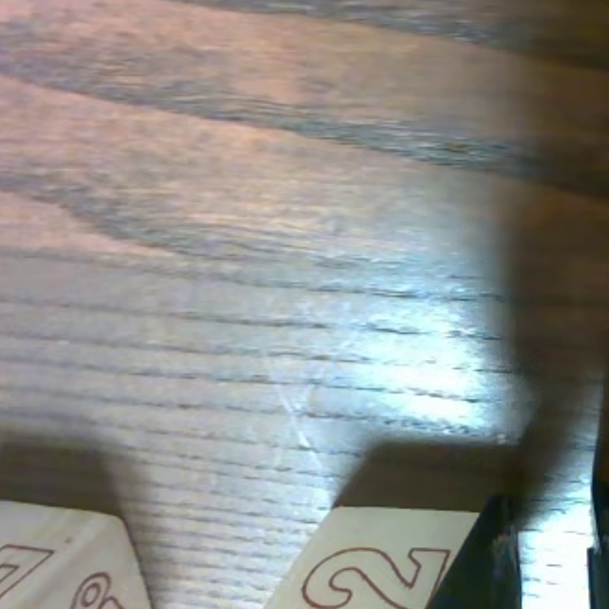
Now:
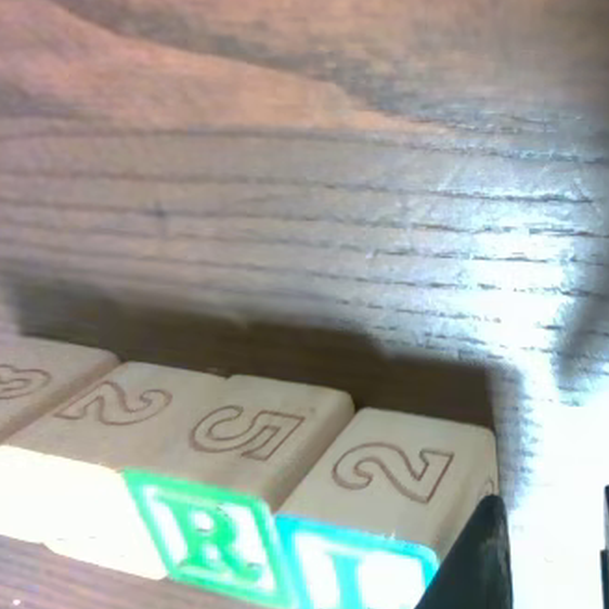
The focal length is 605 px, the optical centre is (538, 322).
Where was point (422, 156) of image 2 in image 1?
[155, 279]
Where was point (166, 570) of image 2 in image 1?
out of view
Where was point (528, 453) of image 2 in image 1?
hidden
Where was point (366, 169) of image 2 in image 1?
[100, 290]
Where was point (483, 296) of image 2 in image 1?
[235, 417]
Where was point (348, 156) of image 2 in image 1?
[80, 277]
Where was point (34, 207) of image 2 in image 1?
out of view
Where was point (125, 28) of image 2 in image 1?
out of view
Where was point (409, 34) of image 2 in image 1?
[126, 161]
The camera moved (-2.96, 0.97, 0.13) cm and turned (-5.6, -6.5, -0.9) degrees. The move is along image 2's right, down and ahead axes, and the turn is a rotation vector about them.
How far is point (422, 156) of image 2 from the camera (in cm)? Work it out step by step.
Match in image 1: (155, 279)
Lens distortion: small
Corrected for the turn = (155, 279) rotated by (5.6, 6.5, 0.9) degrees = (242, 218)
Parallax in x = 242 - 422 = -180 px
Pixels from centre = 242 - 538 = -296 px
Depth = (focal length * move right - pixels from centre * move ahead) / parallax = (605 * (-2.96) - (-296) * 0.13) / (-180) = (-1790.8 - (-38.48)) / (-180) = -1752.32 / (-180) = 9.7 cm
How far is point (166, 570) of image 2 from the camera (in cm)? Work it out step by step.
Match in image 1: out of view, so can't triangulate
Estimated depth ≈ 11.6 cm
